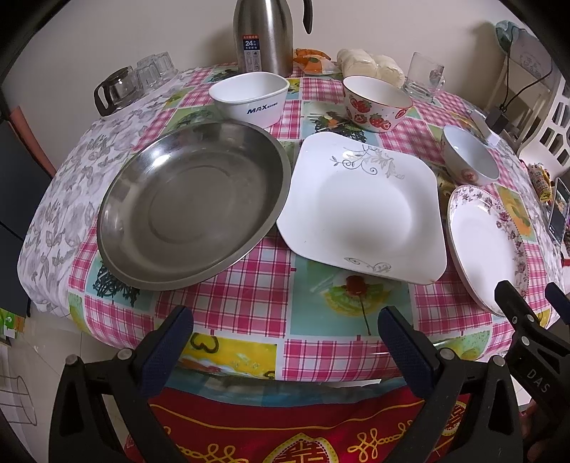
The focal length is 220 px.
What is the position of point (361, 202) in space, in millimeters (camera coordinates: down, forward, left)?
(-45, 219, -81)

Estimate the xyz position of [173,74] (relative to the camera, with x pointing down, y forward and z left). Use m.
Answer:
(-0.476, 0.413, 0.309)

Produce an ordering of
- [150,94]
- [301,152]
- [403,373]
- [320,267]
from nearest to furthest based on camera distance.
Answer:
[403,373], [320,267], [301,152], [150,94]

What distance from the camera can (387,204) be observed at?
21.8 centimetres

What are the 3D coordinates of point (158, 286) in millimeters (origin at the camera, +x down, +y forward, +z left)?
(33, 154, 101)

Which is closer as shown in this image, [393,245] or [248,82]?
[393,245]

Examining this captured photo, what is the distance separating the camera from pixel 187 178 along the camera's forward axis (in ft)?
0.81

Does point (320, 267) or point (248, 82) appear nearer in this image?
point (320, 267)

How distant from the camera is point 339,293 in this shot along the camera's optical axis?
7.12 inches

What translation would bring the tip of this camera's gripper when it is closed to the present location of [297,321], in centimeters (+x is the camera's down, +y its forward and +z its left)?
(2.7, 4.0, -1.1)

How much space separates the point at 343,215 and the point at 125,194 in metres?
0.27

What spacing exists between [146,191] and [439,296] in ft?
1.19

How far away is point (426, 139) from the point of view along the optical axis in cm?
28.4

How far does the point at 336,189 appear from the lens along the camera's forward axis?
0.23 metres

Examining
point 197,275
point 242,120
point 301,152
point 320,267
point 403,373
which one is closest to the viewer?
point 403,373

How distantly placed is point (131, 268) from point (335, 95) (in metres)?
0.42

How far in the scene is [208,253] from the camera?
0.20 meters

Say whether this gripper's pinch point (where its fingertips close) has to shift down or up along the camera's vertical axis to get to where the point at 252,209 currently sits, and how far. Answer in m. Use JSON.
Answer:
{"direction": "up", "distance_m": 0.071}

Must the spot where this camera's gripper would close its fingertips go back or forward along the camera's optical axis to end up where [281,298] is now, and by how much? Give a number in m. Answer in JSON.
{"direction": "forward", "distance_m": 0.049}

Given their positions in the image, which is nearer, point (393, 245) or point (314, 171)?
point (393, 245)

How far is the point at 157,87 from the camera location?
1.270ft

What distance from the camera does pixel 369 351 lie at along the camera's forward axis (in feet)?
0.52

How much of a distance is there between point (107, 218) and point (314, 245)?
0.772 ft

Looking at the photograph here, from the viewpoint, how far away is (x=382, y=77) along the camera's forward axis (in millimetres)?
331

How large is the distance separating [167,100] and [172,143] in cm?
24.5

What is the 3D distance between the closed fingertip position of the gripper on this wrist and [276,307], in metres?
0.05

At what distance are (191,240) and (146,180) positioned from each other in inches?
4.97
